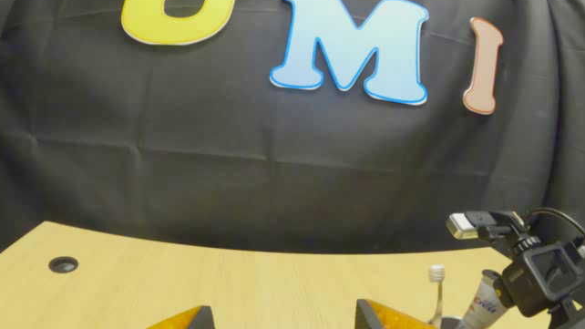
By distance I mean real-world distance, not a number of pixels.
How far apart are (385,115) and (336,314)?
496 millimetres

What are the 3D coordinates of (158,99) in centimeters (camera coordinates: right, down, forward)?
(-29.8, -16.7, 58.7)

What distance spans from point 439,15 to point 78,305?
1009mm

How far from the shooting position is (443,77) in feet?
2.08

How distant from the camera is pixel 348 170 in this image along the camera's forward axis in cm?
66.8

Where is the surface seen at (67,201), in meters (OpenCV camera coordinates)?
(-0.561, 0.100, 0.565)

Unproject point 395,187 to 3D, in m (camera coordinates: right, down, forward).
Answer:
(0.256, 0.062, 0.687)

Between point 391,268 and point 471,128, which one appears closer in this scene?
point 391,268

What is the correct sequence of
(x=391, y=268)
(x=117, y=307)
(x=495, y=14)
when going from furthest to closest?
(x=495, y=14)
(x=391, y=268)
(x=117, y=307)

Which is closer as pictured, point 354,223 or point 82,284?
point 82,284

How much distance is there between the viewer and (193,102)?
1.978ft

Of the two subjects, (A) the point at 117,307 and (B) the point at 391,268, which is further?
(B) the point at 391,268

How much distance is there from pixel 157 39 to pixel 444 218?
0.89 meters

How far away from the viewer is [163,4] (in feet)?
1.82

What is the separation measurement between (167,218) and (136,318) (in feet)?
1.16

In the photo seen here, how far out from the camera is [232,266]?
1.594 feet

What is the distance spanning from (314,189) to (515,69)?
0.74 metres

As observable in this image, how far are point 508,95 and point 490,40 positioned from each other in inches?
7.40

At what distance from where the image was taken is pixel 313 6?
1.966 ft

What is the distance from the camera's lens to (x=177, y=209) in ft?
2.05

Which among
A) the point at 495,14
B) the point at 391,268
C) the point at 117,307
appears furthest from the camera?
the point at 495,14

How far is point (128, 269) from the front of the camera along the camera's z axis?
0.40 meters

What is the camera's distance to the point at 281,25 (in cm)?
60.6
